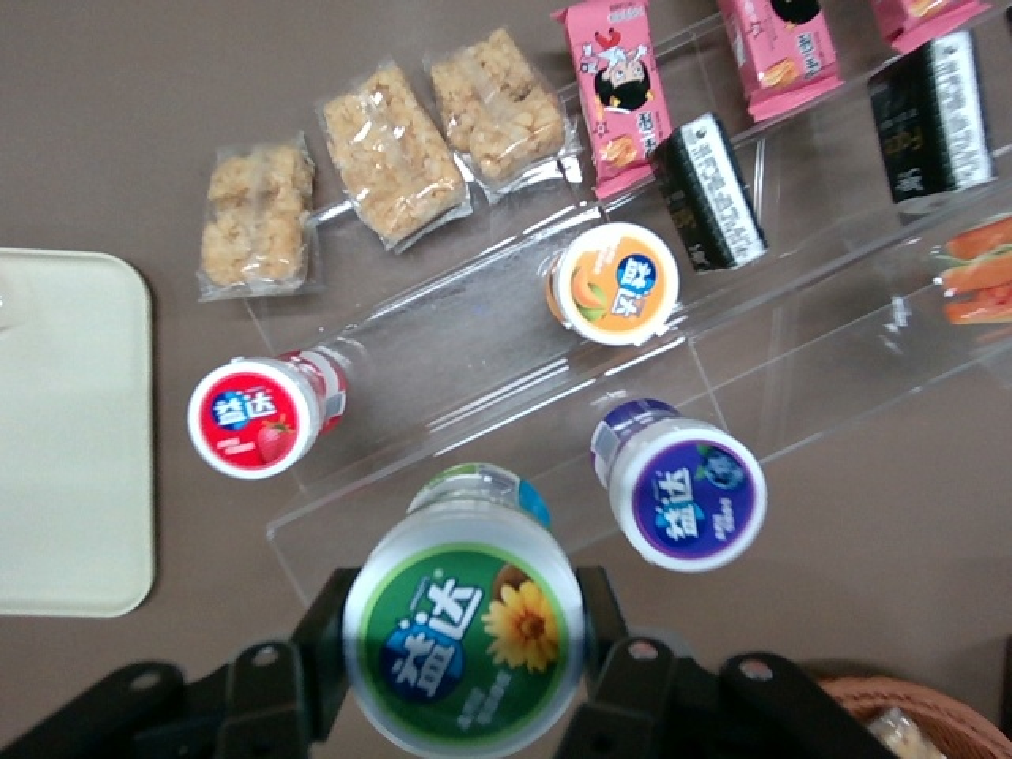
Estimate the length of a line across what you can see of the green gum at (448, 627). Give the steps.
Actual size ~ 5.4 cm
Edges: (348, 678), (571, 567)
Size in pixels = sqrt((571 - 348)**2 + (678 - 567)**2) = 249 px
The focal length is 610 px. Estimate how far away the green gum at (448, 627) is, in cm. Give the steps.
Depth = focal length * actual size / size in pixels = 610 * 5.4 / 249 = 13.2 cm
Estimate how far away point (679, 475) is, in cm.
21.9
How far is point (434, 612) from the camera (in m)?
0.132
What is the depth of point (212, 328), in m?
0.436
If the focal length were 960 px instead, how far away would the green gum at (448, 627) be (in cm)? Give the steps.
Depth = focal length * actual size / size in pixels = 960 * 5.4 / 249 = 20.8 cm
